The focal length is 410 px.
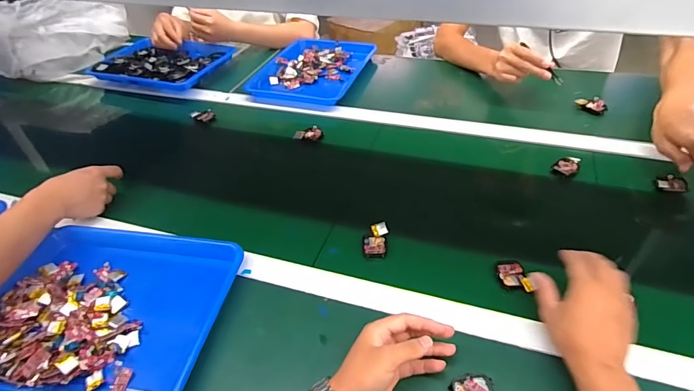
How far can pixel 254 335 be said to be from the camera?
51.3 centimetres

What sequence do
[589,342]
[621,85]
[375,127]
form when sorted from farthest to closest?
[621,85], [375,127], [589,342]

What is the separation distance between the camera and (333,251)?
61.2 centimetres

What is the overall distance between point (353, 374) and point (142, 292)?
340mm

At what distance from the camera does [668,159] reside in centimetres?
65.7

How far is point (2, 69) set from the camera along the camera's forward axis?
3.461ft

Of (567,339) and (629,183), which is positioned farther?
(629,183)

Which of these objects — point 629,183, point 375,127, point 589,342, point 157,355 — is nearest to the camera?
point 589,342

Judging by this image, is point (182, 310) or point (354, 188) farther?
point (354, 188)

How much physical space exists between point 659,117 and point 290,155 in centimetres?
64.1

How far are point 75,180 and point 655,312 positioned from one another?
2.830 feet

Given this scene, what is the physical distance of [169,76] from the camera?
1017 millimetres

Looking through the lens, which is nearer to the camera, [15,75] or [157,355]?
[157,355]

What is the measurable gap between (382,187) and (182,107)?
546 mm

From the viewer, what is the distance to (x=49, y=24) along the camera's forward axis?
1.099 metres

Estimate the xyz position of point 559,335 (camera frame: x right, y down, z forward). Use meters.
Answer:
(0.232, 0.153, 0.439)

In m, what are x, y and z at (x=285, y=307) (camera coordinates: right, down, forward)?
(-0.080, 0.147, 0.537)

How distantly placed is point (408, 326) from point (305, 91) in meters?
0.666

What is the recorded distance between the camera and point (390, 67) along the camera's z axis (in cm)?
104.8

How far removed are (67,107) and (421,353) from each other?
125.6 centimetres

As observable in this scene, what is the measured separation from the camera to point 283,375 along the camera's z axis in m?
0.495

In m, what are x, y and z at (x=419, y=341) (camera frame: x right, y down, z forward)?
(0.077, 0.155, 0.431)

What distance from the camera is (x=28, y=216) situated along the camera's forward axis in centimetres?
58.0
